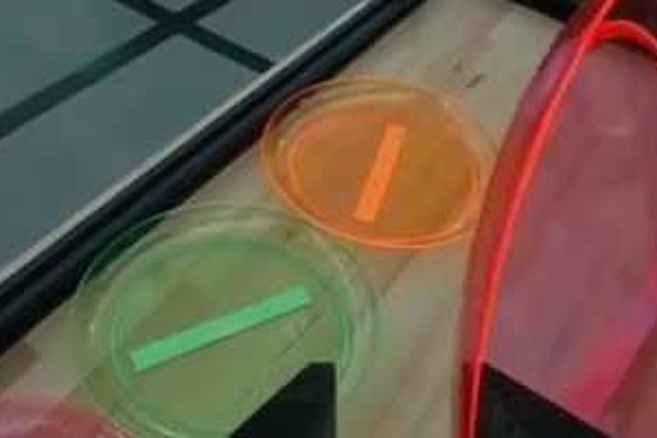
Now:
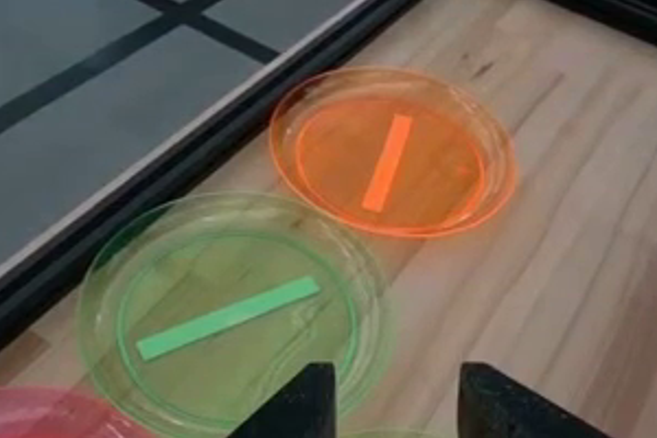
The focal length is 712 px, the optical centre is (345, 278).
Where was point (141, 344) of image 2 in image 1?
[134, 355]
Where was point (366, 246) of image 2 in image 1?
[359, 257]
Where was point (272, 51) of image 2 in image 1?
[267, 61]
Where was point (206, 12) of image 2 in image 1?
[201, 21]
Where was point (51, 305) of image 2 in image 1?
[45, 316]
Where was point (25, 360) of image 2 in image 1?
[18, 370]
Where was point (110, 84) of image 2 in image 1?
[105, 93]
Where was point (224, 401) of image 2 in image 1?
[217, 412]
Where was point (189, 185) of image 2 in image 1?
[183, 195]
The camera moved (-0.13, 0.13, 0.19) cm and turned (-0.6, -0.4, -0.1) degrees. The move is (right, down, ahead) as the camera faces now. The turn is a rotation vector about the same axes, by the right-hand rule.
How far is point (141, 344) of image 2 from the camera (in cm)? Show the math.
Same point in image 1: (134, 355)
Lens distortion: small
Without the rotation = (134, 355) rotated by (0.6, 0.4, 0.1) degrees = (139, 347)
Shift in y = 347 - 344 = 3 px, too small to triangulate
Depth ≈ 34.9 cm
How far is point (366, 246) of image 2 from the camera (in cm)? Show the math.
Same point in image 1: (359, 257)
Lens distortion: small
Without the rotation = (359, 257) rotated by (0.6, 0.4, 0.1) degrees = (364, 250)
Shift in y = 250 - 246 = 4 px, too small to triangulate
Depth ≈ 40.9 cm
